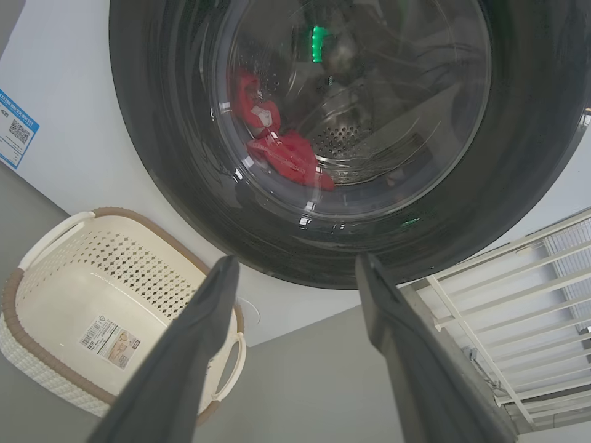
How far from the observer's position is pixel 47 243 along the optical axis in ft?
1.055

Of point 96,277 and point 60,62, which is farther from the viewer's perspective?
point 96,277

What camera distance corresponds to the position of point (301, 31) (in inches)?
13.54

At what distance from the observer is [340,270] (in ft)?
1.406

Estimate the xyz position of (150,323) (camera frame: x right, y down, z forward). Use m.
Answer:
(-0.253, 0.178, 0.516)

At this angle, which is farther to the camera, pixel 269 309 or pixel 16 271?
pixel 269 309

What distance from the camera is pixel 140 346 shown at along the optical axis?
19.00 inches

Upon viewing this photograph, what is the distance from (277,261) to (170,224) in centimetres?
17.6

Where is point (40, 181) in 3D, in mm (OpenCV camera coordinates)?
(-370, -59, 429)

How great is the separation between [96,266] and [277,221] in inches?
11.87

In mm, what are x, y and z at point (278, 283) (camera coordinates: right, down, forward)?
(-28, 102, 495)

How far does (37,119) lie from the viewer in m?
0.376

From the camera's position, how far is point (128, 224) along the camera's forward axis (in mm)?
442

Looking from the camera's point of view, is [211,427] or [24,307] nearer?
[24,307]

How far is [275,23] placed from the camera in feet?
1.130

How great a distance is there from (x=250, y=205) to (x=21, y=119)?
311 mm

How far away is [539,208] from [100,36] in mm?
543

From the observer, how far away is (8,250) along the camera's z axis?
390mm

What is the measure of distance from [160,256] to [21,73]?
288 mm

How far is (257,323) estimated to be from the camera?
55.3cm

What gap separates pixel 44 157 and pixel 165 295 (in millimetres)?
270
